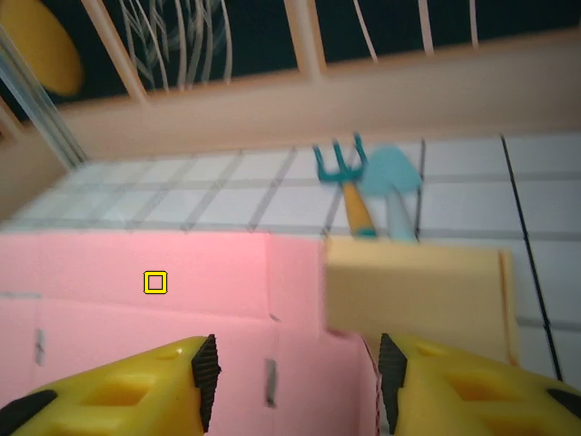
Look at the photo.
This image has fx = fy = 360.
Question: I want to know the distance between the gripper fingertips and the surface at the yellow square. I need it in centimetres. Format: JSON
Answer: {"answer_cm": 11.1}

